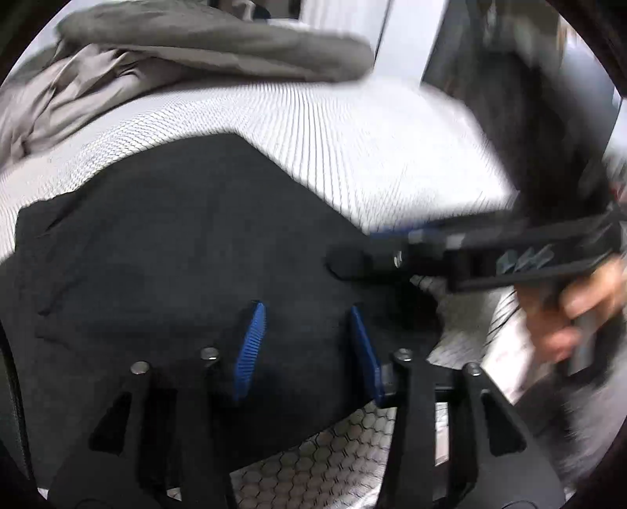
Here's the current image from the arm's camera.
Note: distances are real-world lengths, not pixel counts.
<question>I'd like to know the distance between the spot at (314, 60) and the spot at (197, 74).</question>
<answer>Straight line: 35.3 cm.</answer>
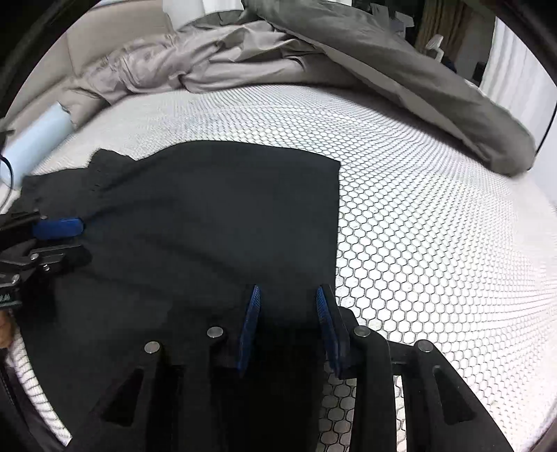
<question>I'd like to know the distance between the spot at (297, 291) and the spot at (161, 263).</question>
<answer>Straight line: 10.6 cm.</answer>
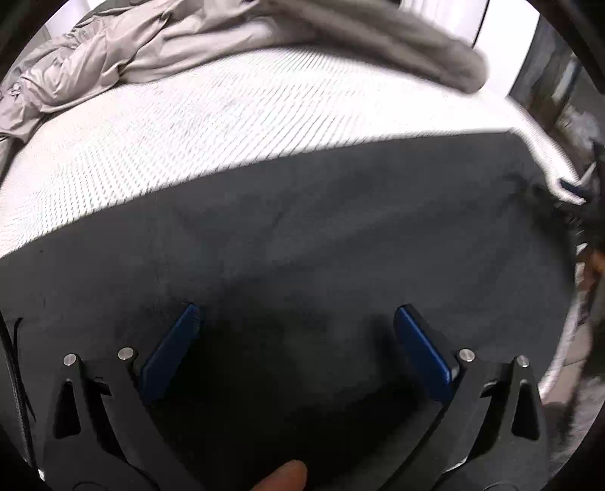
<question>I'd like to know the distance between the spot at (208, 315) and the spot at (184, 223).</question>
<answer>Straight line: 7.3 cm.</answer>
